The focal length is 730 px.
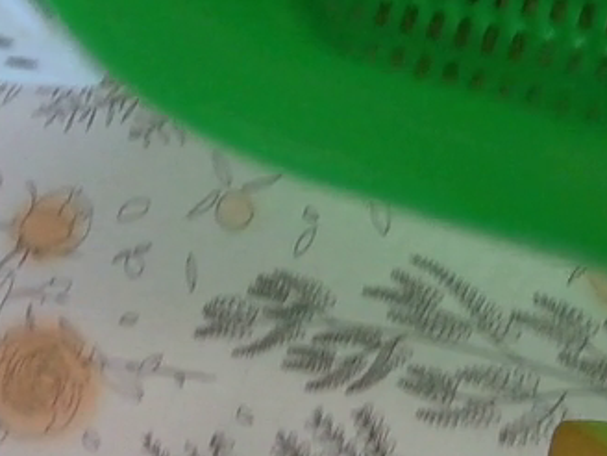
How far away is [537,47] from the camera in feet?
0.59

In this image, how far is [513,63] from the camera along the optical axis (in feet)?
0.59

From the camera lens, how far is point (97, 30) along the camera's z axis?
8.9 cm

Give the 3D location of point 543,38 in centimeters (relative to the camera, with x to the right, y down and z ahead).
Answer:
(5.7, -4.6, 18.1)

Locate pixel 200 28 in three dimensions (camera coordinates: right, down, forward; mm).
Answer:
(-13, -25, 88)

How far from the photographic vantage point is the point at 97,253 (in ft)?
0.58

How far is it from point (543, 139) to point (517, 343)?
3.89 inches

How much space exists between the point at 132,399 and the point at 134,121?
0.229ft

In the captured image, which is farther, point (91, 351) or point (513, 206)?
point (91, 351)

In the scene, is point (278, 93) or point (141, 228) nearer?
point (278, 93)

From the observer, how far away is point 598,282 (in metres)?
0.18

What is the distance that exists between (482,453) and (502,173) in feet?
0.34

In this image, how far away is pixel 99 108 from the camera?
184 mm

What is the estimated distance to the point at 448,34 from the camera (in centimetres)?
18.1

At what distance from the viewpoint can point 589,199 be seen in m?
0.08

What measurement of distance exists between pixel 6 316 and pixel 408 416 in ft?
0.33

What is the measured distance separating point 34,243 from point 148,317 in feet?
0.12

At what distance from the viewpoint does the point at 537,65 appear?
0.18 meters

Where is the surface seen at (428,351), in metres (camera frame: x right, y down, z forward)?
(0.028, 0.028, 0.174)

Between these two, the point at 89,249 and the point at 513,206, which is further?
the point at 89,249

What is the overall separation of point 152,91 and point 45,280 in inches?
4.12
